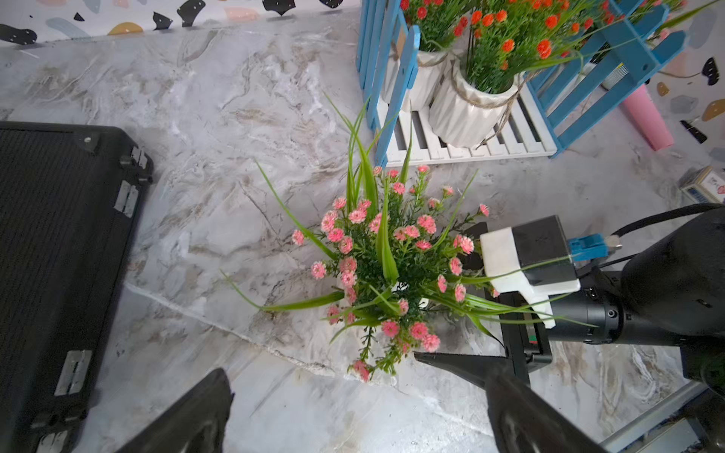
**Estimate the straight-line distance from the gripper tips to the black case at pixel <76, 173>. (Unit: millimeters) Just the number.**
326

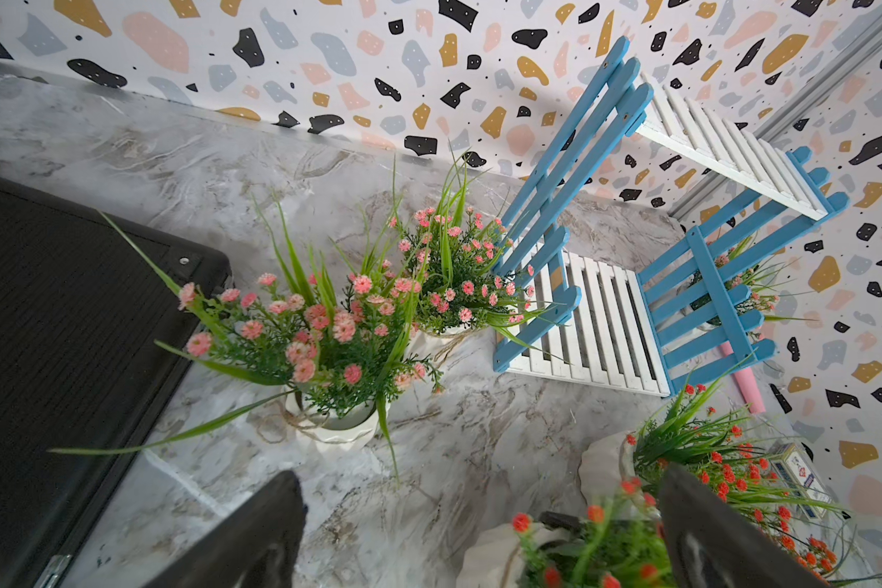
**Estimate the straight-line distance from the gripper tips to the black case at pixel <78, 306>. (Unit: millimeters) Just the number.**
335

